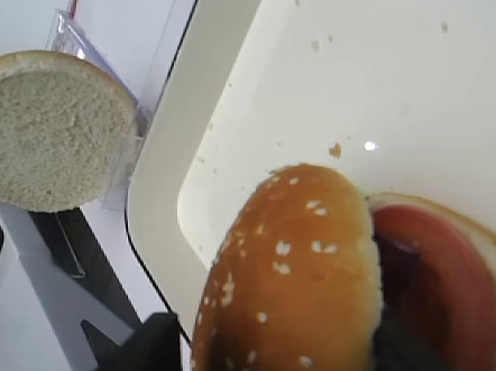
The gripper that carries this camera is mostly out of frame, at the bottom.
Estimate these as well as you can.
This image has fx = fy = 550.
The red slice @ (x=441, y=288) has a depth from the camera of 145 millimeters.
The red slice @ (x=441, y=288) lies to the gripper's right.
